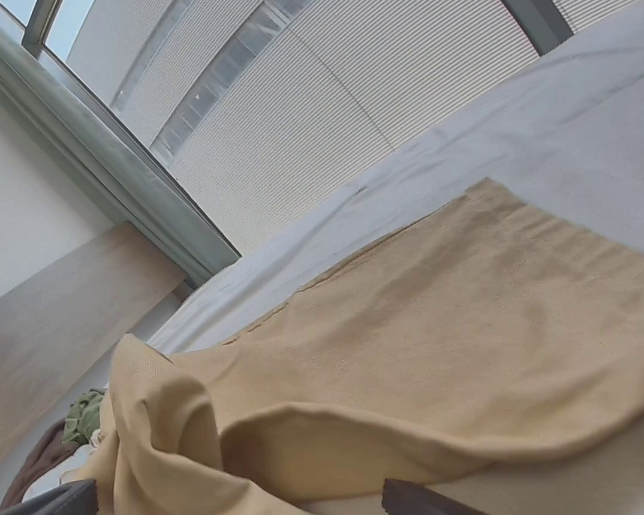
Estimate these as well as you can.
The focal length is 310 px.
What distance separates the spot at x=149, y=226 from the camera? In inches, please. about 47.4in
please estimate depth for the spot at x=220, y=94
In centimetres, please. about 113.2cm
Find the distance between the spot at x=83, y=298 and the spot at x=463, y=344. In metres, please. about 1.176m
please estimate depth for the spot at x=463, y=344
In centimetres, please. about 13.1cm
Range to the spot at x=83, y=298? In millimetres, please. about 885mm
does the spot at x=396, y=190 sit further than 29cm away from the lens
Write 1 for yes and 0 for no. 1
